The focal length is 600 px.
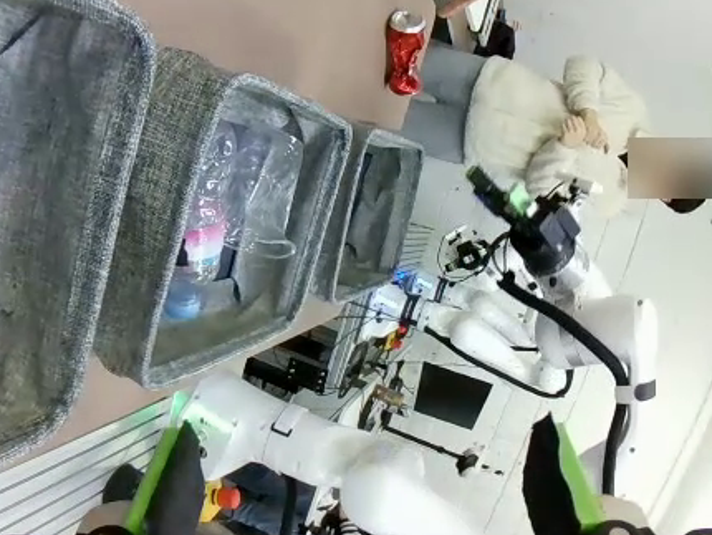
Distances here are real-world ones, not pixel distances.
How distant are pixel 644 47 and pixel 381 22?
3194 mm

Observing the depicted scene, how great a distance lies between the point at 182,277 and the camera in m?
0.461

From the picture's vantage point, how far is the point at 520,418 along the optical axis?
3.366m

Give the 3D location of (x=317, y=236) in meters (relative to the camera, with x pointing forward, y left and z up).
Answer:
(0.618, 0.040, 0.032)

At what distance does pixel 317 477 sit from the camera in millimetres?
891

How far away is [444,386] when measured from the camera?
312.9 centimetres

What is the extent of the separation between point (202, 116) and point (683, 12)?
10.049 feet

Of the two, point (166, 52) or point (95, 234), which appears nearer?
point (95, 234)

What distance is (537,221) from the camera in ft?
2.464

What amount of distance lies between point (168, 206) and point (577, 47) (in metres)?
3.713

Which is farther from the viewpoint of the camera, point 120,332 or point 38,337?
point 120,332

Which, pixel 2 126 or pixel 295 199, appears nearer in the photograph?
pixel 2 126

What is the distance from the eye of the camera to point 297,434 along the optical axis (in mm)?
909

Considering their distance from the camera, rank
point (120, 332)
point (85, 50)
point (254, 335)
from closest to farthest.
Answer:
point (85, 50)
point (120, 332)
point (254, 335)

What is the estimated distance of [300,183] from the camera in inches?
24.18

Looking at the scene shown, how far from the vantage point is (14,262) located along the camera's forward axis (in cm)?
29.8

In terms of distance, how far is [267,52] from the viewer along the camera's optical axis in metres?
0.534

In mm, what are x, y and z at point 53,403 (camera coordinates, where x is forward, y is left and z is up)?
(289, 162, -73)

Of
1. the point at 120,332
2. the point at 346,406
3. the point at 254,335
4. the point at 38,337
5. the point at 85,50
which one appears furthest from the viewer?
the point at 346,406

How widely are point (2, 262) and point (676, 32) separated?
11.276 feet

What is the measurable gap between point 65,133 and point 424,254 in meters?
2.200

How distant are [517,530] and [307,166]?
3424 millimetres

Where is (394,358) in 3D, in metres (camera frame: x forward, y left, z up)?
(2.603, -0.172, -0.397)
